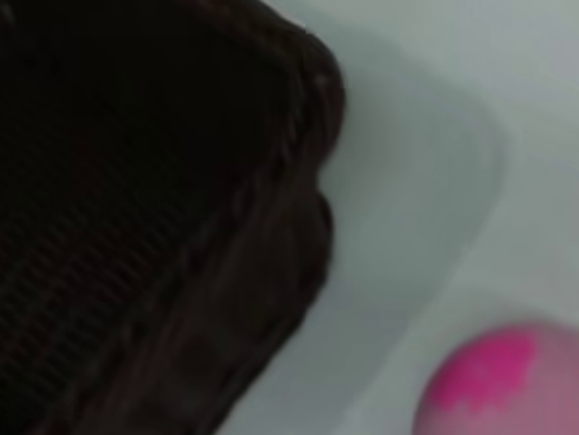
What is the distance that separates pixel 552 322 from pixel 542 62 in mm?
118

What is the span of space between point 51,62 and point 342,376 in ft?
0.74

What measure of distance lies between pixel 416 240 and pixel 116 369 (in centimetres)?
16.4

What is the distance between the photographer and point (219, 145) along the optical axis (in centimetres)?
45.3

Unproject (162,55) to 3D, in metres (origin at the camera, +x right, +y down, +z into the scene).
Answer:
(-0.053, -0.068, 0.430)

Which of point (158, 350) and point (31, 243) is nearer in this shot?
point (158, 350)

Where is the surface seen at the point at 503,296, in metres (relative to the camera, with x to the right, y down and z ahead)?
(0.085, 0.032, 0.411)

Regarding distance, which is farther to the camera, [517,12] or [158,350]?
[517,12]

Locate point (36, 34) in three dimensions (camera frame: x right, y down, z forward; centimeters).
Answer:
(-12.6, -9.1, 51.3)

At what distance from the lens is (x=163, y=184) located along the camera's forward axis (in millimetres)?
477

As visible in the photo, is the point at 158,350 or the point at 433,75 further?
the point at 433,75

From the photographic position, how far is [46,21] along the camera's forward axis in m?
0.49

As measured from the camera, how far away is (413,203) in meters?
0.44

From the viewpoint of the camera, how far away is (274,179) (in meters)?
0.32

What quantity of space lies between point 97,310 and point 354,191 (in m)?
0.13

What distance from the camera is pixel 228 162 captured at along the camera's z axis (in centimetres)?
45.7

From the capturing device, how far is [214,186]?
1.534 ft

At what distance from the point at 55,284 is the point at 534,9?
0.25 metres

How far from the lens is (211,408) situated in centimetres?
41.7

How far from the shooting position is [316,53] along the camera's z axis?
1.117 ft

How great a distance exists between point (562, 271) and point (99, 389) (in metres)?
0.19
